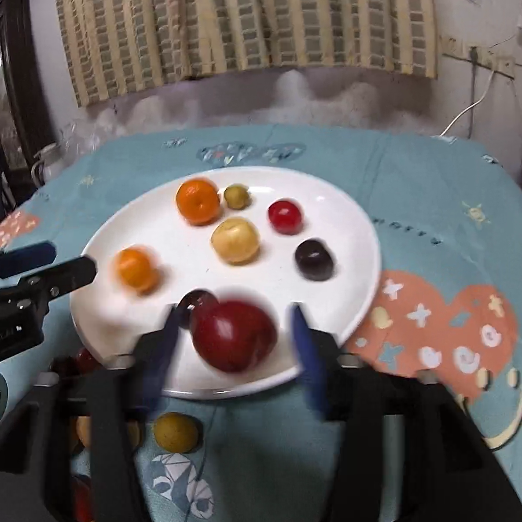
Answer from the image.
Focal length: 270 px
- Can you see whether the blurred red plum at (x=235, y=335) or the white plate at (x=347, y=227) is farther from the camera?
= white plate
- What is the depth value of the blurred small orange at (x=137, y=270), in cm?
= 20.1
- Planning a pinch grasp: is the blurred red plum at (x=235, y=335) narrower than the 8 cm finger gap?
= yes
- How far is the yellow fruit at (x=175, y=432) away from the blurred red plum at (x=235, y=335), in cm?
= 6.7
